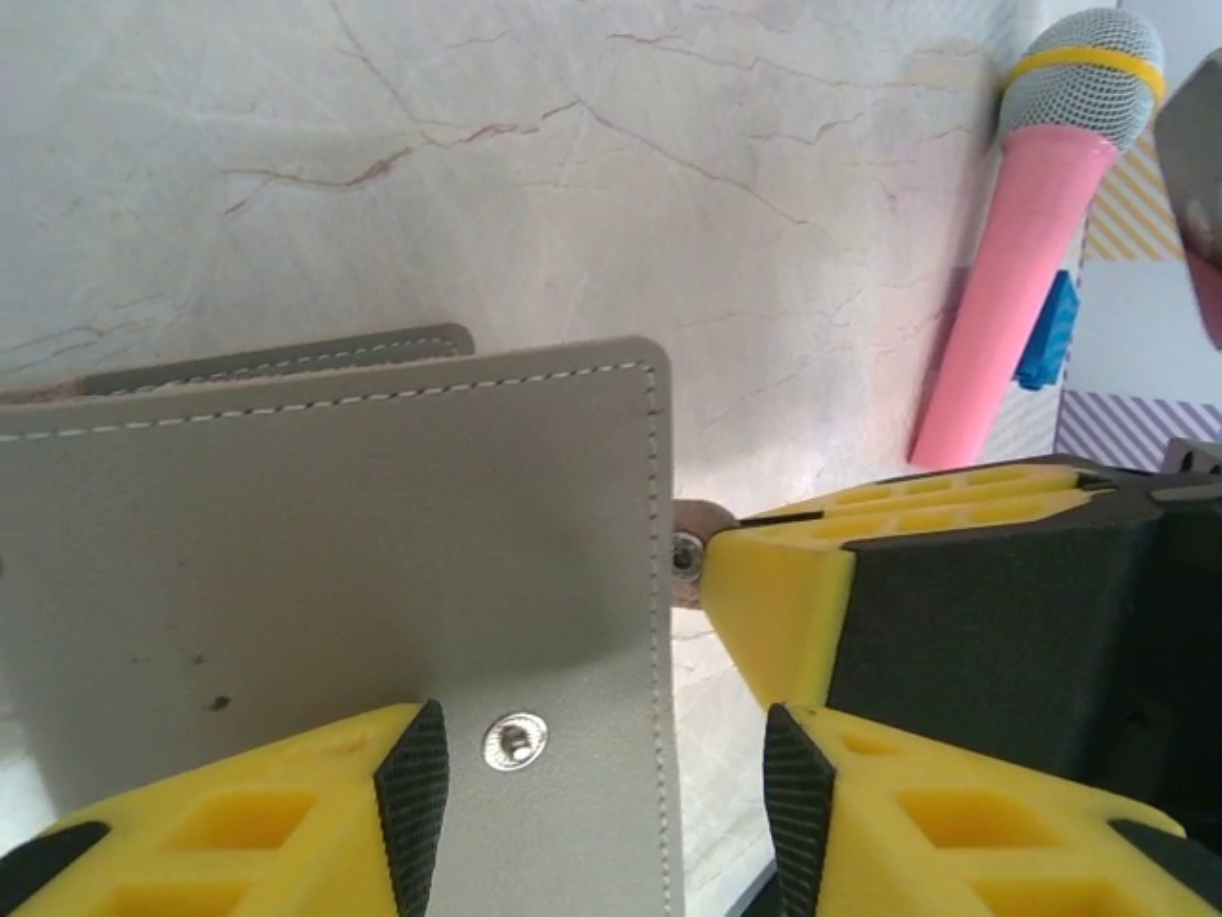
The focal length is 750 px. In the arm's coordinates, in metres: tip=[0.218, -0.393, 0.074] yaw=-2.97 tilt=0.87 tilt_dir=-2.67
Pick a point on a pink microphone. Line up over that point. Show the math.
Pink microphone: pixel (993, 287)
Going straight down, the gripper lands at: (543, 712)
Error right in the image ≈ 0.250 m
Error up in the image ≈ 0.055 m
Image right, in the arm's axes = (cos(yaw), sin(yaw)) = (cos(-2.97), sin(-2.97)) = (-0.985, -0.171)
Image up, in the arm's axes = (-sin(yaw), cos(yaw)) = (0.171, -0.985)
Move = error right × image right + error up × image up = 0.250 × (-0.985, -0.171) + 0.055 × (0.171, -0.985) = (-0.237, -0.097) m
Goal = tip + move = (0.218, -0.393) + (-0.237, -0.097) = (-0.019, -0.490) m
Length of the move = √((-0.237)² + (-0.097)²) = 0.256 m
Already lined up (within 0.02 m)? 0.256 ≥ 0.02, so no
